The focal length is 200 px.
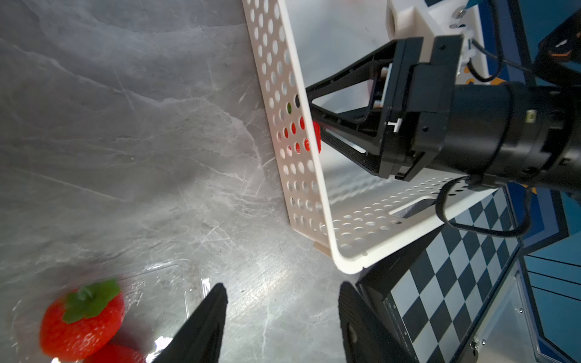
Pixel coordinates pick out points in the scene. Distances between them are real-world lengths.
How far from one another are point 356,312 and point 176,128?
0.576ft

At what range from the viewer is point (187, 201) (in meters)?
0.174

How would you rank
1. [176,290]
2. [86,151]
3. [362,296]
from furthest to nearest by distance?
1. [362,296]
2. [176,290]
3. [86,151]

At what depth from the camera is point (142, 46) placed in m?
0.164

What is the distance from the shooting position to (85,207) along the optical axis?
14.6 centimetres

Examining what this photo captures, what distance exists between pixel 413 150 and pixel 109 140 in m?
0.213

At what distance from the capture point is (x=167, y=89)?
0.171m

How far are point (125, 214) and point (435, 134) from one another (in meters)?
0.218

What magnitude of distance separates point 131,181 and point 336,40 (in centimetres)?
25.7

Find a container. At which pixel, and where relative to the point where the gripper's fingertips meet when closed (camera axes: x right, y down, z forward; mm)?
[176,267], offset (-90, 19, 74)

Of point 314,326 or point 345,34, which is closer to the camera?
point 314,326

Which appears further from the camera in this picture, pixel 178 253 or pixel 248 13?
pixel 248 13

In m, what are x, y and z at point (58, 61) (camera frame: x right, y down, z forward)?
(-0.160, -0.077, 0.143)

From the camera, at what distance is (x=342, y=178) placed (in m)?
0.243

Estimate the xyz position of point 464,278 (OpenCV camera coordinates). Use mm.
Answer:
(246, 128, 278)

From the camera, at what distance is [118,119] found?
0.512 ft

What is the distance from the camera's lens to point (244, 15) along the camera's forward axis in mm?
200

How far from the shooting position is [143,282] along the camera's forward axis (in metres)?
0.159
